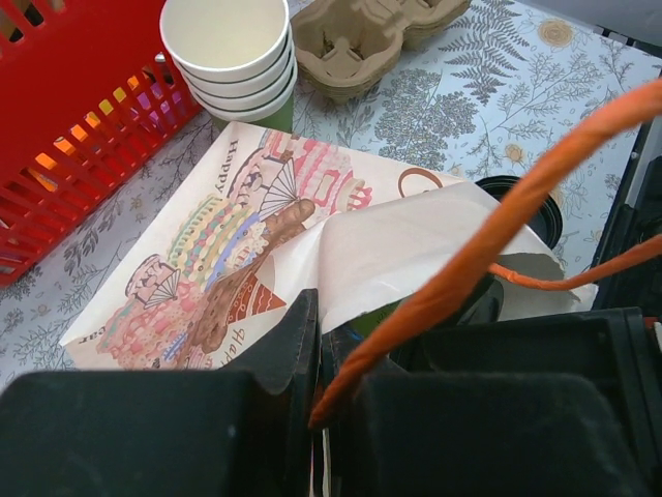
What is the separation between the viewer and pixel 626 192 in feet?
1.35

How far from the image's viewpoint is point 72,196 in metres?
0.36

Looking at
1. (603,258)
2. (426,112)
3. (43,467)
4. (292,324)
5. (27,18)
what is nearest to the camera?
(43,467)

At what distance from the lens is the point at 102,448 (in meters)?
0.03

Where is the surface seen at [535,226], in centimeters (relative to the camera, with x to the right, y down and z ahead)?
(19.6, -2.4, 37.1)

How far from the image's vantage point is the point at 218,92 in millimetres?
273

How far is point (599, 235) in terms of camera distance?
0.40 metres

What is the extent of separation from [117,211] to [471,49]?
429 mm

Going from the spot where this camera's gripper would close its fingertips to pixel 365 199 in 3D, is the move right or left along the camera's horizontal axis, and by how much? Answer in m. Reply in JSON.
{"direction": "right", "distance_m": 0.027}

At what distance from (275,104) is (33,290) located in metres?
0.29

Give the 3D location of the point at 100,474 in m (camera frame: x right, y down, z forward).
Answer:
(-0.016, 0.016, 0.029)

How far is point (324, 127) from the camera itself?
1.422 feet

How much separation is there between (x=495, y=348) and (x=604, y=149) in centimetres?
37.3

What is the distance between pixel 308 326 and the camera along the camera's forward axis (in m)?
0.10

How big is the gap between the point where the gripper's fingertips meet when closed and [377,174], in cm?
12.2

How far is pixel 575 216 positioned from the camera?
40.3 cm

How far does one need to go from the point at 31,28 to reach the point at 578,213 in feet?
1.54

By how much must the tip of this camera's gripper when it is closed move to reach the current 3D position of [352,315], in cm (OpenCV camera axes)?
(0.9, -0.1, -3.8)

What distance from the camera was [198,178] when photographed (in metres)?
0.29

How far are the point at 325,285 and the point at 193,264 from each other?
0.526 feet

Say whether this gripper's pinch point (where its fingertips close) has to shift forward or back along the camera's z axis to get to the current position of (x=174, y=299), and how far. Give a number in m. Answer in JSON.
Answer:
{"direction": "forward", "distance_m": 0.113}

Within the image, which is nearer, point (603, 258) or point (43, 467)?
point (43, 467)

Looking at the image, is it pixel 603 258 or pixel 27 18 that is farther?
pixel 603 258

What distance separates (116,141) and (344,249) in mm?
301

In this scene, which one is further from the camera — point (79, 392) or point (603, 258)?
point (603, 258)

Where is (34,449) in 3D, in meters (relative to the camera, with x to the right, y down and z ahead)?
(-0.021, 0.015, 0.030)

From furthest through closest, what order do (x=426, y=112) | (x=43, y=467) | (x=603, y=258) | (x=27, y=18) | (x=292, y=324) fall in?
(x=426, y=112) → (x=603, y=258) → (x=27, y=18) → (x=292, y=324) → (x=43, y=467)
